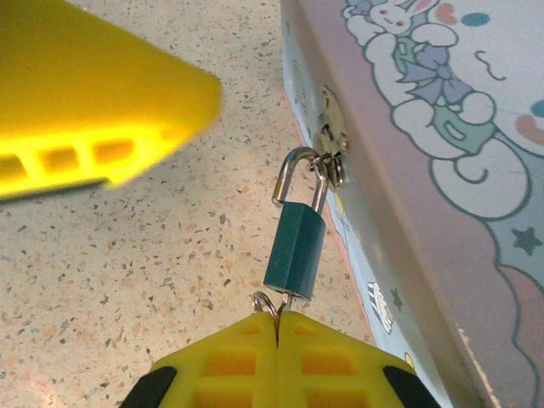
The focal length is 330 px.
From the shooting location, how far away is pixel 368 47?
0.091 metres

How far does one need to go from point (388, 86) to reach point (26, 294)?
165 mm

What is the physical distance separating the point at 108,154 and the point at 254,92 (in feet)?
0.395

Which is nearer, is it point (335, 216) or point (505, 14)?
point (505, 14)

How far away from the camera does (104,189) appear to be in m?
0.165

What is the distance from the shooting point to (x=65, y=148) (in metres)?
0.077

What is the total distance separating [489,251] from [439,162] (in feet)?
0.070

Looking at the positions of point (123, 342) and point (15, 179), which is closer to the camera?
point (15, 179)

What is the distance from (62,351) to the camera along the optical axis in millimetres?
133

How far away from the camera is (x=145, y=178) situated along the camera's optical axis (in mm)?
166

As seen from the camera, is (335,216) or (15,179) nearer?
(15,179)

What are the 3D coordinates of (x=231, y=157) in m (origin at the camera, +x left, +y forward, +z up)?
(0.021, 0.169, 0.025)

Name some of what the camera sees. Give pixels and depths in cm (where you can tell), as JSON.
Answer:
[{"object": "padlock", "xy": [295, 251], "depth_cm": 9.2}, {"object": "speckled tabletop", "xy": [127, 255], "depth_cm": 14.9}, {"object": "hasp", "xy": [330, 140]}, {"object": "tin box", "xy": [441, 195], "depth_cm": 7.1}, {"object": "key", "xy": [287, 304]}]

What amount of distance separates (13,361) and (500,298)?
6.65 inches

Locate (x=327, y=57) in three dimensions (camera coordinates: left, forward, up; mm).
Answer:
(-15, 93, 42)

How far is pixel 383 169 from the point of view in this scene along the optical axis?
0.249 ft

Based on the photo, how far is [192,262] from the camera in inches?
5.75

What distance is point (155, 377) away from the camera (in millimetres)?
61
